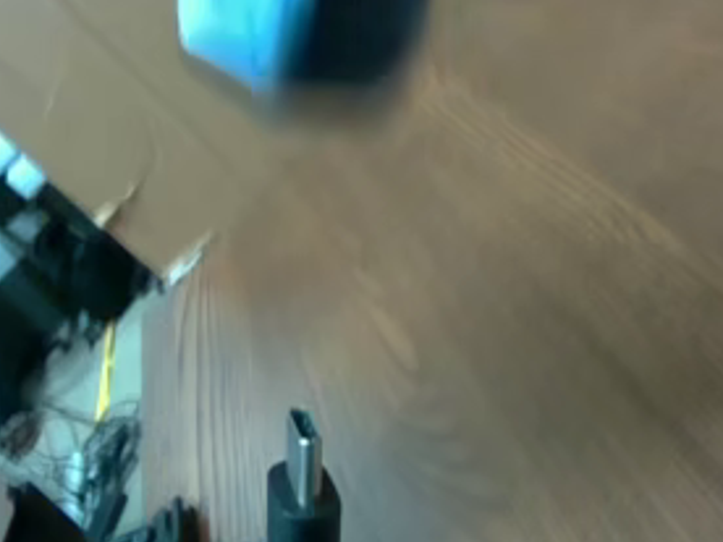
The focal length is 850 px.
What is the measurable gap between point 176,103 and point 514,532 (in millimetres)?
644

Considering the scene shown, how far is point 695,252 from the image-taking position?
17.92 inches

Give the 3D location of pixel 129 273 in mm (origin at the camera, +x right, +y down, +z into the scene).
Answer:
(-961, 12, 3497)

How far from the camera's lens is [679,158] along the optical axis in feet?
1.692

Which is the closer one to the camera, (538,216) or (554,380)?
(554,380)

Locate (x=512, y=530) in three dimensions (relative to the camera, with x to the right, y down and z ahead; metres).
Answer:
(0.072, 0.125, 0.410)

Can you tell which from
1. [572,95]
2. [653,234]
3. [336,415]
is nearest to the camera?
[653,234]

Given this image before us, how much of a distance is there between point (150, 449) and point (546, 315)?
391mm

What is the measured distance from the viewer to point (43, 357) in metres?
3.446

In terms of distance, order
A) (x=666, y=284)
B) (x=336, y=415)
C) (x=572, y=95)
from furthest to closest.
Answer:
(x=572, y=95) > (x=336, y=415) > (x=666, y=284)

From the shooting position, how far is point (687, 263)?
45.2 cm

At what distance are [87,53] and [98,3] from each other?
0.166 feet

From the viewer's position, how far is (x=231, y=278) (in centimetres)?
85.5

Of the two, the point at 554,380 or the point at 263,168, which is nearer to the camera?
the point at 554,380

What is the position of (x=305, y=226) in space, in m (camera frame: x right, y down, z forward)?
(-0.054, -0.042, 0.817)

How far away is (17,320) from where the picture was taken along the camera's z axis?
11.162ft

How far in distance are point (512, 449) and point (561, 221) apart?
171 mm

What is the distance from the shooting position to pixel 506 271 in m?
0.555

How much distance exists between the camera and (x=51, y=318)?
136.63 inches

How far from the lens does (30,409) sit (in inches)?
128.00

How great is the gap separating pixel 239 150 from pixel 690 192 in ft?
1.864

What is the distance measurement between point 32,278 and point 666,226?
10.936 feet

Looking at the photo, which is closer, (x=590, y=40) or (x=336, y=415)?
(x=336, y=415)
